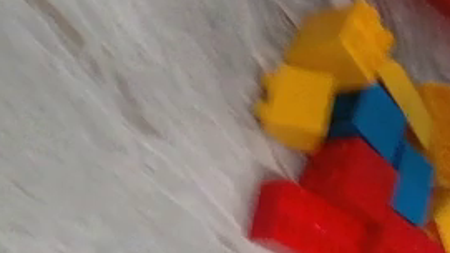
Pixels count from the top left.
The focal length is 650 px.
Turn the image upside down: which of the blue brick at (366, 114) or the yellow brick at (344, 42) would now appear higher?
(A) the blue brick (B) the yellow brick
(A) the blue brick
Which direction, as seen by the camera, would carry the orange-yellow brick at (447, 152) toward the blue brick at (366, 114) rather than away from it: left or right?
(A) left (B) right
(A) left
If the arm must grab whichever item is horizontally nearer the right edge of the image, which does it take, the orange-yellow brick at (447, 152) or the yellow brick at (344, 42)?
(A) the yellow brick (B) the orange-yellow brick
(B) the orange-yellow brick
